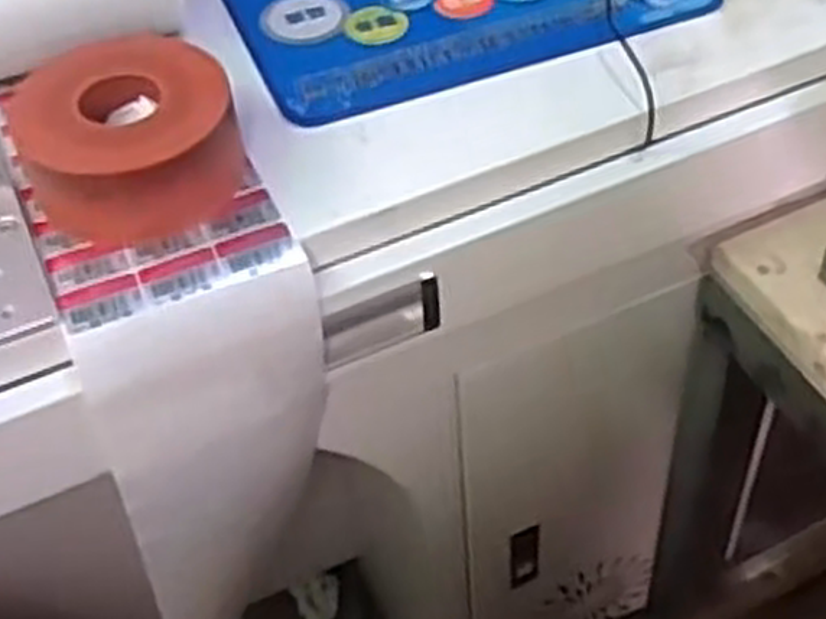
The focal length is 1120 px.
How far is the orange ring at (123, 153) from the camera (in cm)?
52.5
